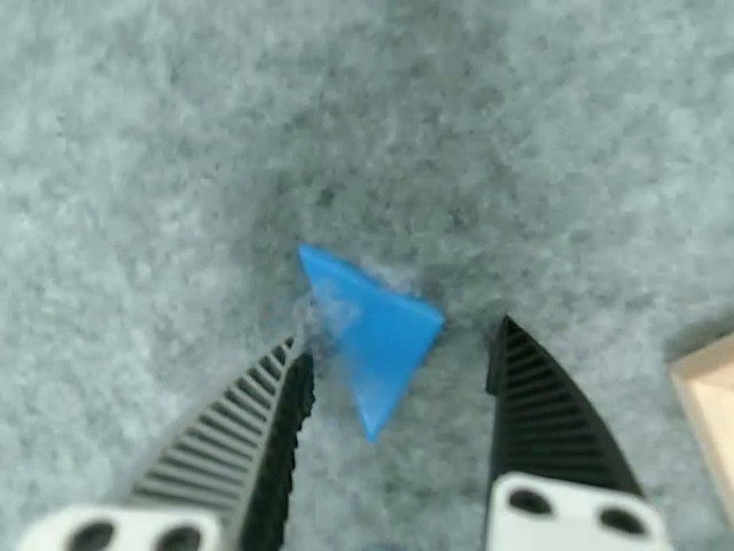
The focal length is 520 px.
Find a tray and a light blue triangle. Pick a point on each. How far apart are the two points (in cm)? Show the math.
Tray: at (705, 392), depth ~ 11.5 cm
Light blue triangle: at (373, 333), depth ~ 11.7 cm
Offset in the image plane ~ 7.5 cm
Depth offset = 11.7 - 11.5 = 0.2 cm
Straight-line distance = sqrt(offset in the image plane**2 + depth offset**2) = sqrt(7.5**2 + 0.2**2) = 7.5 cm
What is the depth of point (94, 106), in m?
0.110
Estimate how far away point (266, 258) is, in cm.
11.7
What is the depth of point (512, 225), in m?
0.116
